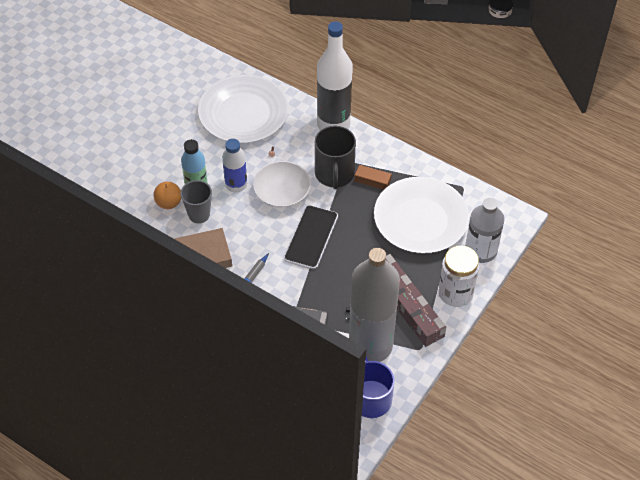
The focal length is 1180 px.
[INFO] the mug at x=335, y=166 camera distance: 2.48 m
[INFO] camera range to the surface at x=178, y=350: 2.05 m
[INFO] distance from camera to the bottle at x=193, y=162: 2.45 m
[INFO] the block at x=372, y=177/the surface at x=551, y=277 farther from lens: The surface at x=551, y=277
